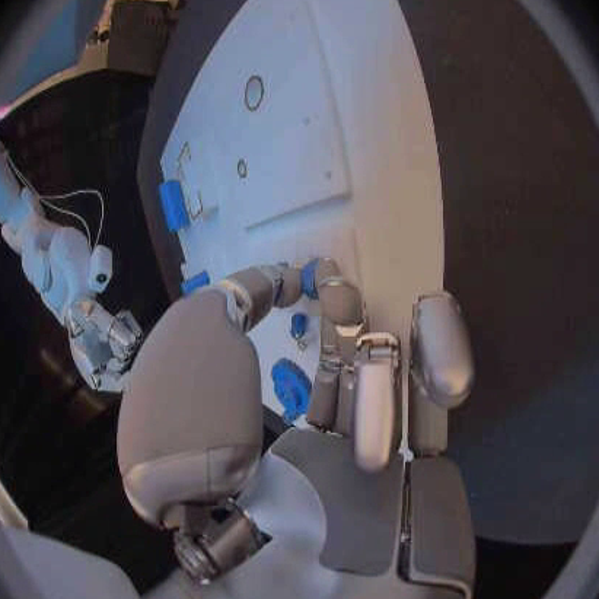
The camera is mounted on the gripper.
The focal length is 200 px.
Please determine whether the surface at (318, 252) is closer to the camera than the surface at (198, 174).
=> yes
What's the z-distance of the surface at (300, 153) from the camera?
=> Roughly 12.1 centimetres from the viewpoint.
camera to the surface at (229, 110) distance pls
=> The depth is 14.6 centimetres.
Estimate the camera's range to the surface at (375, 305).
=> Estimated at 13.2 centimetres.
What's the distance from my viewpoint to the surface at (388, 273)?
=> Approximately 11.9 centimetres.
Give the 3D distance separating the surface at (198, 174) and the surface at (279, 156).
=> They're about 11.9 centimetres apart.
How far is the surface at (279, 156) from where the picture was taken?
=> I'd say 13.1 centimetres.
